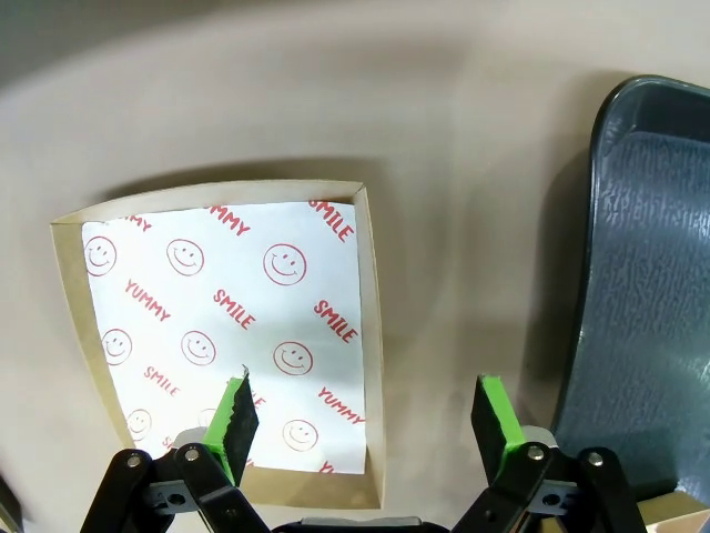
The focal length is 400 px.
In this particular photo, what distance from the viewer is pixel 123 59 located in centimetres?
13.6

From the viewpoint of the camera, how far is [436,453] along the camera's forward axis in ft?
0.617

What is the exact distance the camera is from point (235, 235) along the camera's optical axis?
152 mm

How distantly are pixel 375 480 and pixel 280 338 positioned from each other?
3.18 inches

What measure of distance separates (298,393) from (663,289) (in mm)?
174

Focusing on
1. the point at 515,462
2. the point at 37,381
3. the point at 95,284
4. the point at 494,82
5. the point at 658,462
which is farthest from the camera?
the point at 37,381

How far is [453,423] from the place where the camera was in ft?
0.592

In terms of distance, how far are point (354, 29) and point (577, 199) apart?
0.107 meters

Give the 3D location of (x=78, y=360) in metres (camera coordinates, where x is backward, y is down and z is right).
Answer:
(-0.193, 0.049, -0.163)

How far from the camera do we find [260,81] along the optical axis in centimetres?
13.7

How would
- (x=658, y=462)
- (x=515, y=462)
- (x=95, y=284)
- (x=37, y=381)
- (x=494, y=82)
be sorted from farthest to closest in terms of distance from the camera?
(x=37, y=381), (x=658, y=462), (x=95, y=284), (x=494, y=82), (x=515, y=462)

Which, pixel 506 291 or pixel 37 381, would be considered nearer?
pixel 506 291

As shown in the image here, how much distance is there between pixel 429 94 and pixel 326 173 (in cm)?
4.8

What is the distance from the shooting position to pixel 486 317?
0.160 metres

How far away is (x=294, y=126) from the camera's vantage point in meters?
0.142

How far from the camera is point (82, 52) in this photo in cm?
13.5

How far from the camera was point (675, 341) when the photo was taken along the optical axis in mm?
150

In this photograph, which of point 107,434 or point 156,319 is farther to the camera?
point 107,434

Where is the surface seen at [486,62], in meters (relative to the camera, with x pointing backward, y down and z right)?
(-0.127, -0.078, 0.048)

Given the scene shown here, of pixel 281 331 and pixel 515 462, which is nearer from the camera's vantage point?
pixel 515 462

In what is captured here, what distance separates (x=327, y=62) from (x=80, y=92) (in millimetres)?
118

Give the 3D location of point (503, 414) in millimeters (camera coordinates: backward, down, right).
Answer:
(-107, 40, 43)

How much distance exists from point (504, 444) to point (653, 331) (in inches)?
4.48
